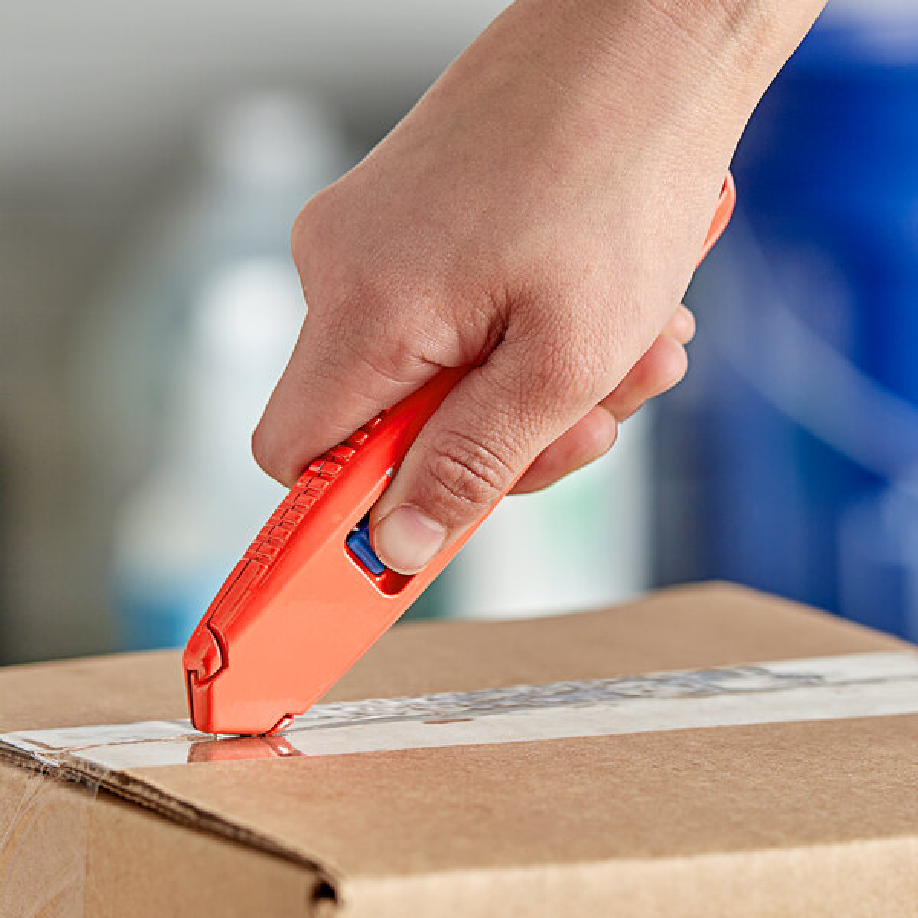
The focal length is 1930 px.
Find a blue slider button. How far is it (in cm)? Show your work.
Pixel: (364, 546)
Endpoints: (357, 524), (374, 572)
Span in pixels = √((374 − 357)² + (572 − 524)²) = 51 px
Physical span ≈ 1.0 cm
Depth = focal length × physical span / span in pixels = 1930 × 1.0 / 51 = 37.8 cm
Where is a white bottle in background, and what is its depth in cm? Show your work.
Pixel: (202, 361)
Endpoints: (138, 646), (262, 100)
Span in pixels = √((262 − 138)² + (646 − 100)²) = 560 px
Physical span ≈ 29.7 cm
Depth = focal length × physical span / span in pixels = 1930 × 29.7 / 560 = 102.4 cm
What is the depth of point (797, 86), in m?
1.147
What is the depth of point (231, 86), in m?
1.027
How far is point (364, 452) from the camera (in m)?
0.386
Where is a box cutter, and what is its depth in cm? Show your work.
Pixel: (317, 579)
Endpoints: (198, 725), (730, 179)
Span in pixels = √((730 − 198)² + (725 − 179)²) = 762 px
Physical span ≈ 15.0 cm
Depth = focal length × physical span / span in pixels = 1930 × 15.0 / 762 = 38.0 cm
